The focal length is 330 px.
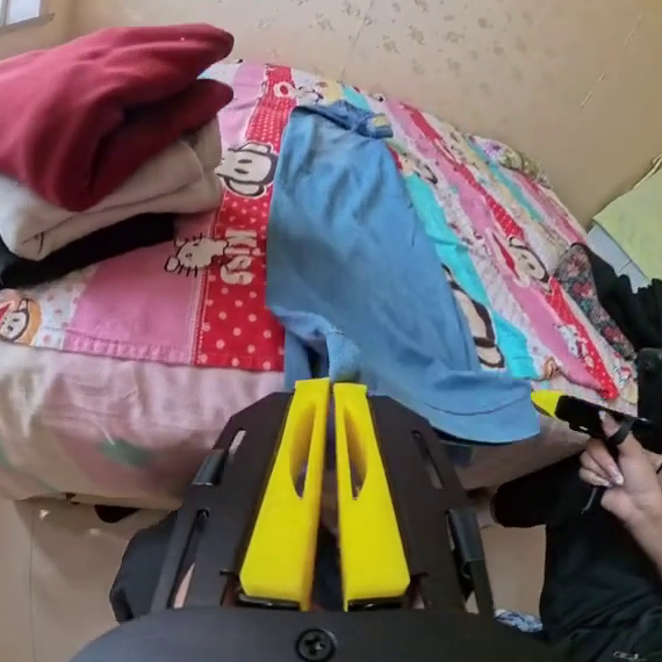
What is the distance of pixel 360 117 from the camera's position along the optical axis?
823 millimetres

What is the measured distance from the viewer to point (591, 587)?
0.30 m

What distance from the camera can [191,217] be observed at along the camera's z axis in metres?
0.44

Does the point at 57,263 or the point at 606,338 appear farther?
the point at 606,338

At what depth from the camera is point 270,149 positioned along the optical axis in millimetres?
630

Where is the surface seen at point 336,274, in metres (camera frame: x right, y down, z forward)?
(0.006, -0.071, 0.415)

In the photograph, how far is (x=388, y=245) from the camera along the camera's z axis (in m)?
0.51

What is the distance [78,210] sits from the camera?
0.23 metres

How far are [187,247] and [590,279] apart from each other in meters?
1.00

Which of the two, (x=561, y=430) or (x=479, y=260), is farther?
(x=479, y=260)

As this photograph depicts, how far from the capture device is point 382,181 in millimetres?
674

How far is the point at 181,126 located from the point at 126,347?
0.23 meters

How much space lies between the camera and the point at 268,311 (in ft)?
1.15

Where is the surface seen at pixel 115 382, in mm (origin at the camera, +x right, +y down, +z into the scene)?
(-198, 40, 260)

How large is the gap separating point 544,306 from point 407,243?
399 millimetres

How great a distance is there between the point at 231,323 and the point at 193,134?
230 millimetres

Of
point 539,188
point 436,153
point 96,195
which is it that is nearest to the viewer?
point 96,195

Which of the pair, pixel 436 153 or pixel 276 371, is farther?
pixel 436 153

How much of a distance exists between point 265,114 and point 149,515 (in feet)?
3.64

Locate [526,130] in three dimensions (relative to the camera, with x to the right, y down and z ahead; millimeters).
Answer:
(1157, -1261, 1607)

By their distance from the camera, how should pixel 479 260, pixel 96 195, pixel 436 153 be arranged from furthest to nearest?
pixel 436 153
pixel 479 260
pixel 96 195

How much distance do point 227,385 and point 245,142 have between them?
0.56 metres

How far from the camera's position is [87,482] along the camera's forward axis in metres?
0.33
